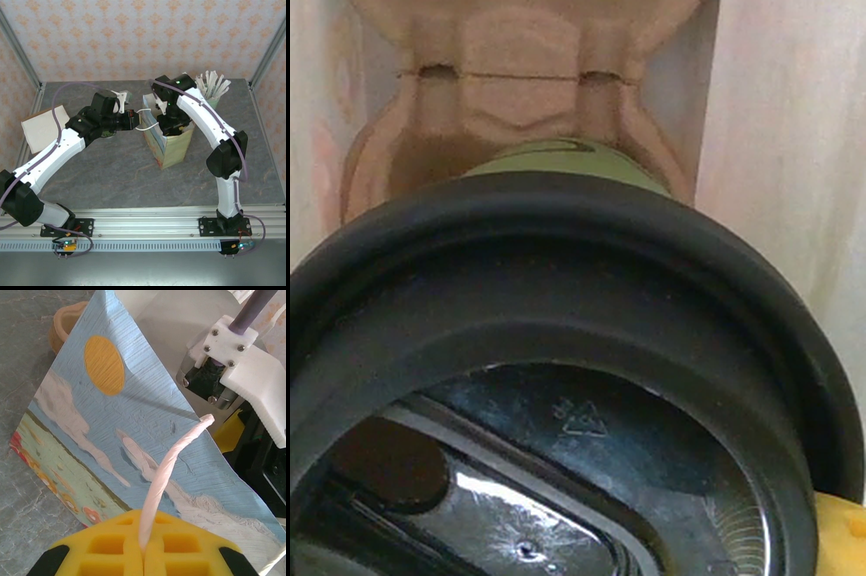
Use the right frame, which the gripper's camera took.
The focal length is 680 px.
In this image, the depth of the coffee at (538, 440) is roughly 79 mm.
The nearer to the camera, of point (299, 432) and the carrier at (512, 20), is point (299, 432).
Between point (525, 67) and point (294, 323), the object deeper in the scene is point (525, 67).
